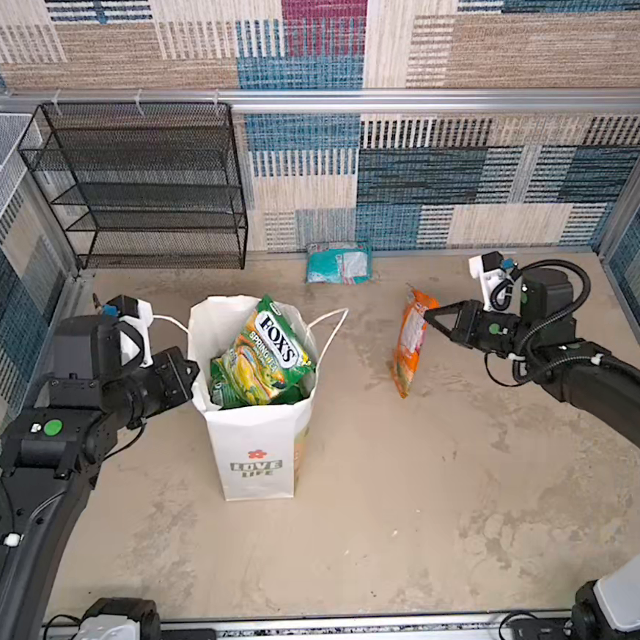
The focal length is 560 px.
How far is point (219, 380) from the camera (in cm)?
86.2
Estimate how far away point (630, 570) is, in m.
0.604
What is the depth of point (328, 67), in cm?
95.0
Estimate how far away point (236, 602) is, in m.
0.792
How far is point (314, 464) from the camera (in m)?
0.935
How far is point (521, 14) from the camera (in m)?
0.885
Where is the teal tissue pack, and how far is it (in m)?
(322, 265), 1.187 m
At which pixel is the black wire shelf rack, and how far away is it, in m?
(131, 185), 1.125 m
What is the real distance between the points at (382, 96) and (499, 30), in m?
0.214
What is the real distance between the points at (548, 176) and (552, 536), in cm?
70.1
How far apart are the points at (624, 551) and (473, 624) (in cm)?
26.4
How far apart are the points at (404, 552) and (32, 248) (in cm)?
90.6
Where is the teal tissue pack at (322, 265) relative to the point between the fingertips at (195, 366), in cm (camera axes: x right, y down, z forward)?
17.5, -17.2, 43.8
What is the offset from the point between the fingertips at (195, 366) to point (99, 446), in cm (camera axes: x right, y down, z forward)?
-3.4, 4.7, -24.3
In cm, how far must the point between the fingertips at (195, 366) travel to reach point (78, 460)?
28.2
